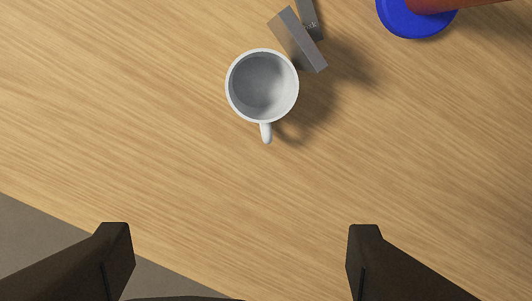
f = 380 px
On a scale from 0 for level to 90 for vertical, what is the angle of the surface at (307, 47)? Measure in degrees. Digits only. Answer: 0
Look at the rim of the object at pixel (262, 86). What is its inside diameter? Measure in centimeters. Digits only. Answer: 6
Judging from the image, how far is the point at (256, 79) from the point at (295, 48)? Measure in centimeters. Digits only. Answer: 8
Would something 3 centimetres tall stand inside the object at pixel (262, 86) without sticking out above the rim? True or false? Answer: true
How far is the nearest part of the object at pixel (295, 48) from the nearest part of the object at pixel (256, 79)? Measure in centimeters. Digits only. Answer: 1
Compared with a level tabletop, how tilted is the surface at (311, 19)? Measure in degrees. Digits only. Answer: 0
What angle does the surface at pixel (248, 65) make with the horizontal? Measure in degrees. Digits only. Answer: 0
